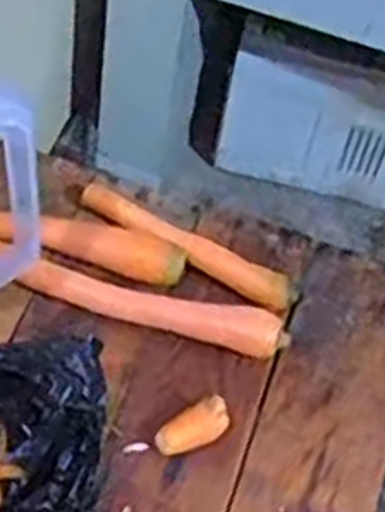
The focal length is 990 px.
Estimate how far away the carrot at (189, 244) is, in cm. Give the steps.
Opposite edges: (79, 192), (294, 302)
Actual span ≈ 17.5 cm
Span in the image = √((294 − 79)² + (302 − 192)²) = 242 px
Depth = focal length × actual span / span in the image = 990 × 17.5 / 242 = 71.6 cm
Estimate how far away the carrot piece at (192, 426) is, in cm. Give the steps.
Opposite edges: (156, 449), (227, 408)
Actual span ≈ 5.2 cm
Span in the image = √((227 − 156)² + (449 − 408)²) = 82 px
Depth = focal length × actual span / span in the image = 990 × 5.2 / 82 = 62.8 cm
